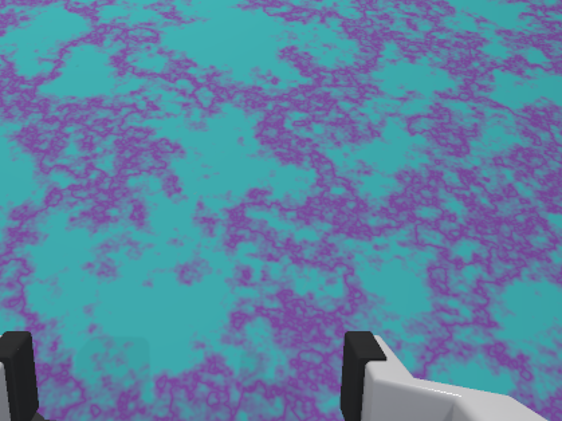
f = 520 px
If the gripper were to line up with the spot at (83, 193), would it shift left or right?
left
If the gripper were to line up with the spot at (553, 299), would it shift left or right?
right
If the gripper were to line up with the spot at (274, 124), would it shift left or right?
right
